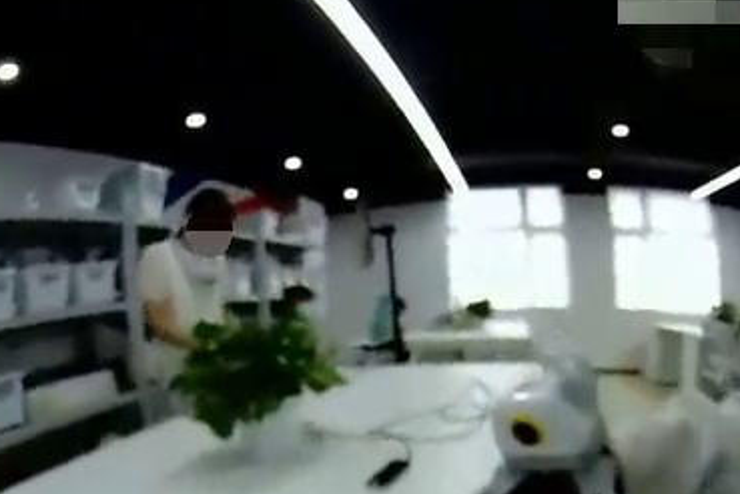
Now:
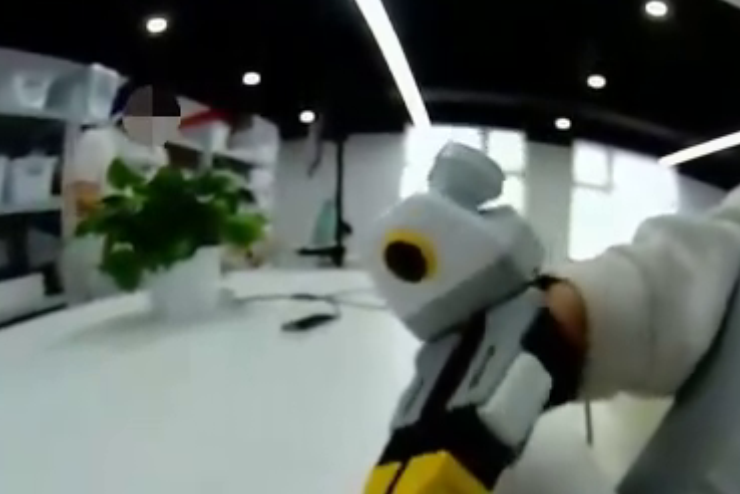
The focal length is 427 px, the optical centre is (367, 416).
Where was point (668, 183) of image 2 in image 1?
[702, 216]
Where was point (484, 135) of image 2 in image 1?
[523, 195]
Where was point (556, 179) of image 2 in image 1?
[595, 230]
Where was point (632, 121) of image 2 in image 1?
[660, 160]
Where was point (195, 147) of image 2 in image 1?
[248, 238]
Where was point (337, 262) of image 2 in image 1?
[398, 356]
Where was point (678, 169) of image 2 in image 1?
[709, 200]
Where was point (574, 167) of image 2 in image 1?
[611, 215]
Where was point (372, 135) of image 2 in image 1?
[414, 206]
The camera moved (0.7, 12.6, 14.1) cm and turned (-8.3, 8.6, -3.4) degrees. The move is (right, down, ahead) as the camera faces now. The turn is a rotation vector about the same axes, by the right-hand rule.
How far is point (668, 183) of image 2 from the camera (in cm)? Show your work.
Match in image 1: (702, 216)
Lens distortion: too large to triangulate
Depth by eye ≈ 384.0 cm
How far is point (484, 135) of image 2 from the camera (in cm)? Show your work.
Match in image 1: (523, 195)
Lens distortion: too large to triangulate
Depth by eye ≈ 429.9 cm
